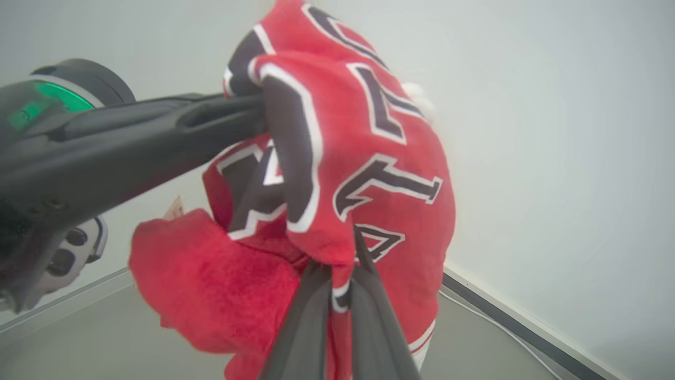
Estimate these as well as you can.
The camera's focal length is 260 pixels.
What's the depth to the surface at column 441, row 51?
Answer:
Approx. 0.502 meters
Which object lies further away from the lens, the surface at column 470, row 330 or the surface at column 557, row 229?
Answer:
The surface at column 470, row 330
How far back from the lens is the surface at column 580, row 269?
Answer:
Approx. 0.446 meters
